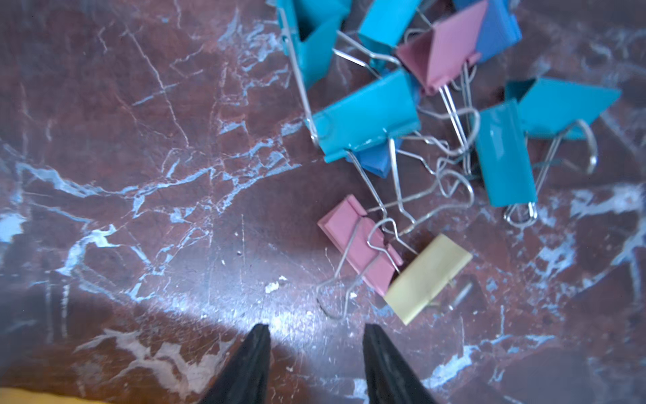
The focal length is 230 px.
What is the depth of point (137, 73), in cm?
12.7
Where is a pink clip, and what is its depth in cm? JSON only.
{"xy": [360, 244], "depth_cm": 13.2}
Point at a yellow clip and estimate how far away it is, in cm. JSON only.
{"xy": [428, 278], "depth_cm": 12.8}
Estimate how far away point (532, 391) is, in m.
0.160
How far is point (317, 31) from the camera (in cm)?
8.5
